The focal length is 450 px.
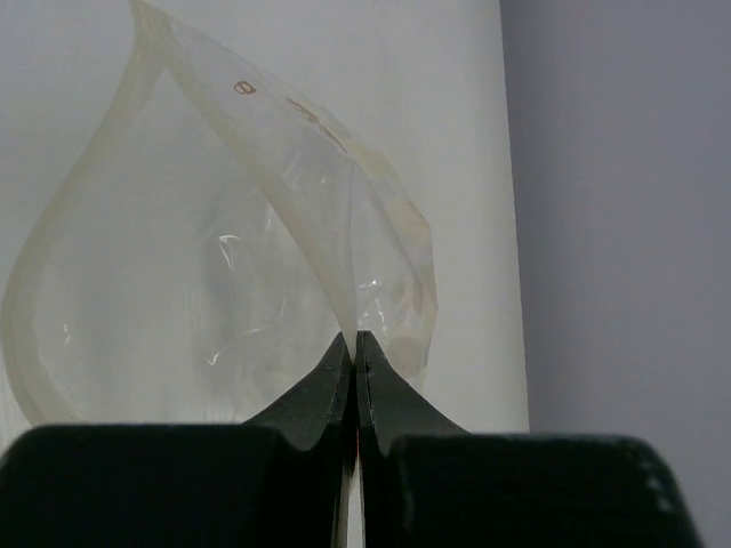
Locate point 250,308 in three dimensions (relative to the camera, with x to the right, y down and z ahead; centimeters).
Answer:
(-8.1, 2.2, 31.6)

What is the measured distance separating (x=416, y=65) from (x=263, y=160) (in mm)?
190

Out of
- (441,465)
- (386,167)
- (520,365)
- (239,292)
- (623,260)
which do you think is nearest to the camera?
(441,465)

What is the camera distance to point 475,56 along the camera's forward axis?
45.8 centimetres

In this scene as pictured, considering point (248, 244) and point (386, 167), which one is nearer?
point (248, 244)

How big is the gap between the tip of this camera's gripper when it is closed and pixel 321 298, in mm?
192

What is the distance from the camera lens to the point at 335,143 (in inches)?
14.01

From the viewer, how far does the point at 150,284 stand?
283 millimetres

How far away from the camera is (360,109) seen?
37.7cm

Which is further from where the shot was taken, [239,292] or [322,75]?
[322,75]

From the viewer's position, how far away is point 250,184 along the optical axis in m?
0.314

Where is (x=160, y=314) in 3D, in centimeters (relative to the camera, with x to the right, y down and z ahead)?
(-13.1, 2.3, 28.5)

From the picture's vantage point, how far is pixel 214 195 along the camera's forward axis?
0.303m

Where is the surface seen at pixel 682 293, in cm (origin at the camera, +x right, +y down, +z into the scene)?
(28.6, 1.5, 40.0)

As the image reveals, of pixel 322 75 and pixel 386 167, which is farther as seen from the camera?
pixel 386 167

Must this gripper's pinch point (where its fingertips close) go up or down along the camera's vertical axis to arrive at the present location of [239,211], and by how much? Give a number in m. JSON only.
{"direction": "up", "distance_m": 0.066}

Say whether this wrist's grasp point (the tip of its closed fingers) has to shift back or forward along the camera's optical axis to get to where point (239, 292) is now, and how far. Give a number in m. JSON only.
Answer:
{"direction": "forward", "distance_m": 0.163}

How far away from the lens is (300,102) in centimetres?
34.5

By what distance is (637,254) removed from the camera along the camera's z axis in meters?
0.428

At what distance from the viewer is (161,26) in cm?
28.9

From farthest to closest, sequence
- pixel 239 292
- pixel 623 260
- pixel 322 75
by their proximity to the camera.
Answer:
pixel 623 260
pixel 322 75
pixel 239 292

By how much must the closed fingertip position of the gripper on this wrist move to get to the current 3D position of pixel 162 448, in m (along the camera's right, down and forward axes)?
(-0.011, -0.008, -0.116)

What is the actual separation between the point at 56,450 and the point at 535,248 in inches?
20.40

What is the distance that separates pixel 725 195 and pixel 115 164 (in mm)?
464

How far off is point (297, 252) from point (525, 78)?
363 millimetres

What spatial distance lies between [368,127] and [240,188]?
0.432 ft

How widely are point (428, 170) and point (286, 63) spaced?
157 mm
